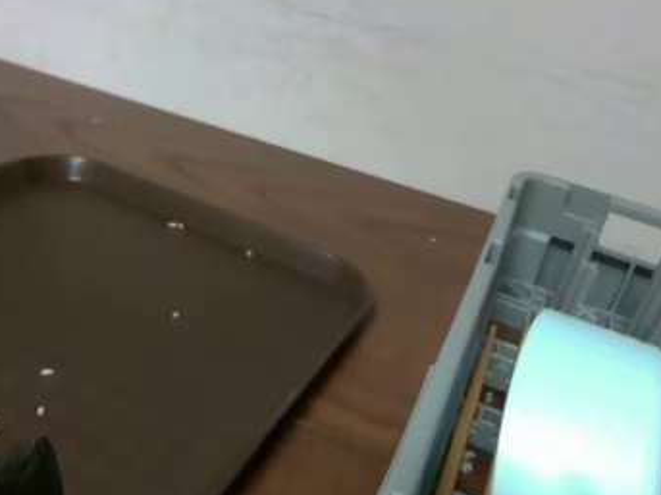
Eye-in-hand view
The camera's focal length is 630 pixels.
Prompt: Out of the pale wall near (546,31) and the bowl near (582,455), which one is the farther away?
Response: pale wall

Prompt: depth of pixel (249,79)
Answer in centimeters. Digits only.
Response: 64.4

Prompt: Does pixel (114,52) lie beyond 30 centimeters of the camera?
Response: Yes

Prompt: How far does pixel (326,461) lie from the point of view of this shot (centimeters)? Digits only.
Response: 31.3

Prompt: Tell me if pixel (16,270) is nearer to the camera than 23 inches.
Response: Yes

